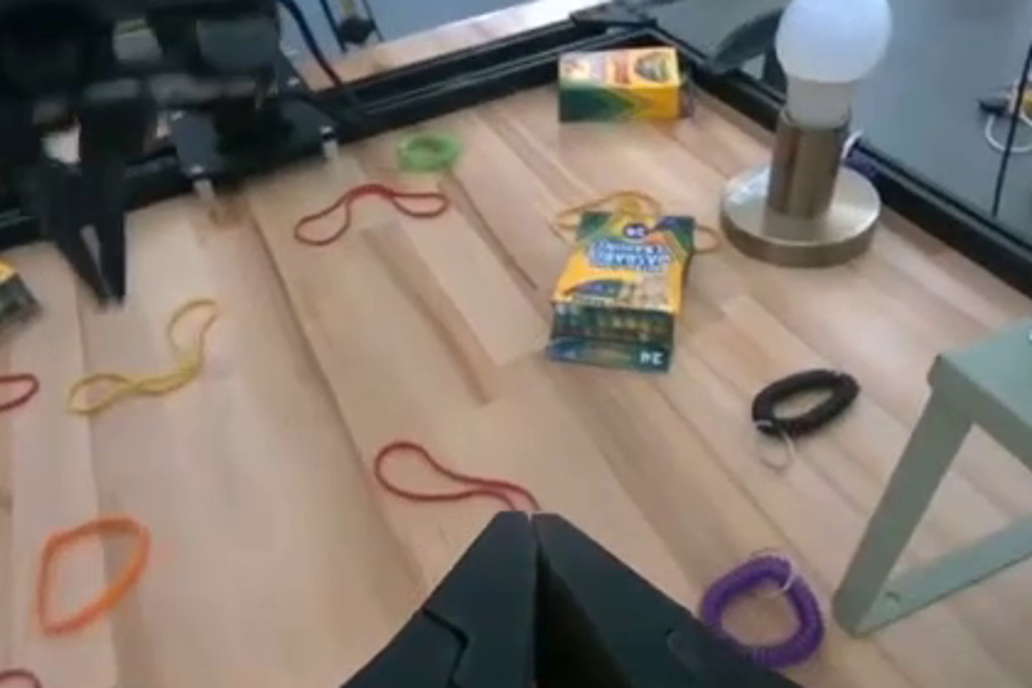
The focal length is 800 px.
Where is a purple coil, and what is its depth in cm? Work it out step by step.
Position in the image: (762, 571)
Opposite edges: (732, 571), (796, 662)
Apparent span = sqrt((796 - 732)^2 + (662 - 571)^2) = 111 px
True span: about 4.4 cm
Depth = focal length * true span / apparent span = 800 * 4.4 / 111 = 31.7 cm
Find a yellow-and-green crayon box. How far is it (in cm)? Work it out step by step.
Position in the image: (622, 84)
Opposite edges: (558, 86), (683, 82)
Apparent span = sqrt((683 - 558)^2 + (86 - 82)^2) = 125 px
True span: about 9.9 cm
Depth = focal length * true span / apparent span = 800 * 9.9 / 125 = 63.4 cm
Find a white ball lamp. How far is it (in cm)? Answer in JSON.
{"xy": [802, 207], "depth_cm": 49.8}
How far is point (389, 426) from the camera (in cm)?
44.2
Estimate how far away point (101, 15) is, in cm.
28.9
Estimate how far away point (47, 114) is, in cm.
29.3
